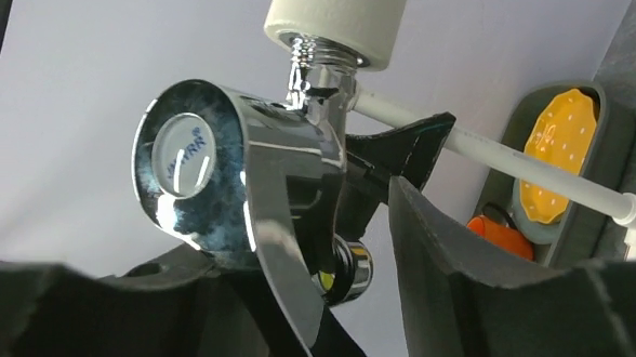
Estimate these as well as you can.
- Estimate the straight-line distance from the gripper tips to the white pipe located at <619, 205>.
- My estimate: 0.388 meters.
